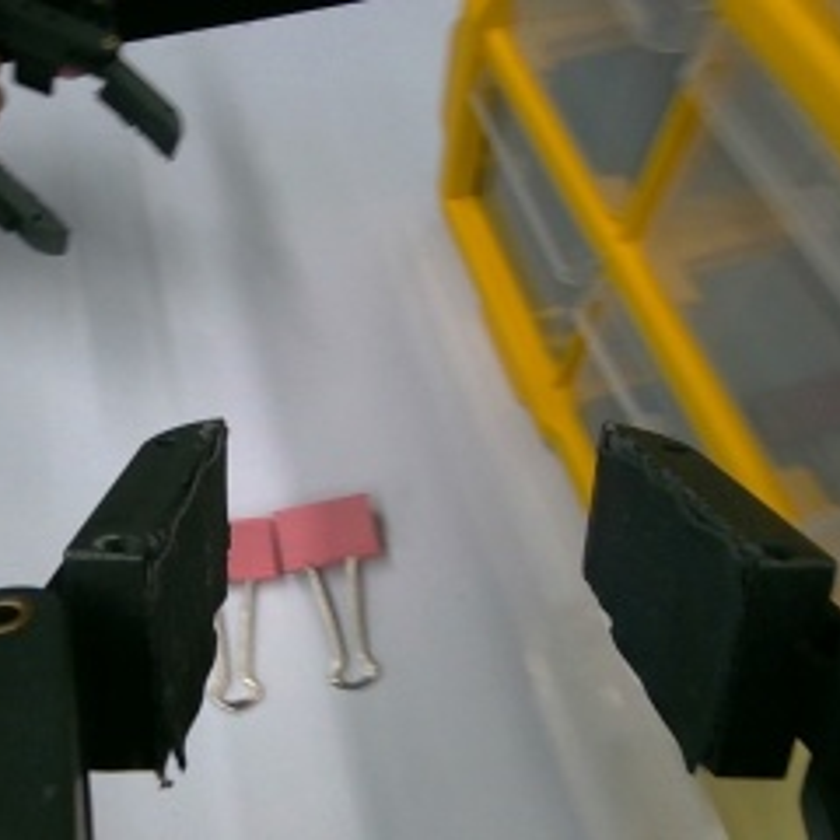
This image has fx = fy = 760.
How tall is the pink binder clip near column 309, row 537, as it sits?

18 millimeters

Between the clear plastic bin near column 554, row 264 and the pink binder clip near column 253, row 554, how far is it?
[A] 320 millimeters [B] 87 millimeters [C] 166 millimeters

[C]

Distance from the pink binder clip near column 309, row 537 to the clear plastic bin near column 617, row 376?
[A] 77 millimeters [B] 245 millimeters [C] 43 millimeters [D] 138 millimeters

[D]

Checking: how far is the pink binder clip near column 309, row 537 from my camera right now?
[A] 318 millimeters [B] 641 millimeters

[A]

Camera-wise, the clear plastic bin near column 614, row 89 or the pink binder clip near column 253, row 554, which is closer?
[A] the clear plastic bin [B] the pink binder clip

[A]

